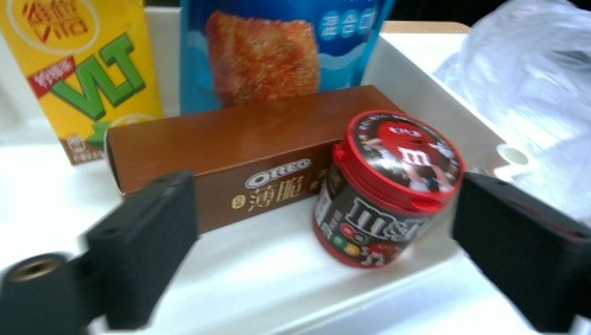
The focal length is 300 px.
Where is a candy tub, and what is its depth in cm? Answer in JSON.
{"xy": [386, 189], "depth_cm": 14.2}
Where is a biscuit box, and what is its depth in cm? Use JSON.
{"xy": [230, 158], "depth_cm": 15.9}
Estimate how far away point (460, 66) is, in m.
0.240
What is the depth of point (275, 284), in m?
0.172
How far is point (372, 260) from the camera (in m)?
0.178
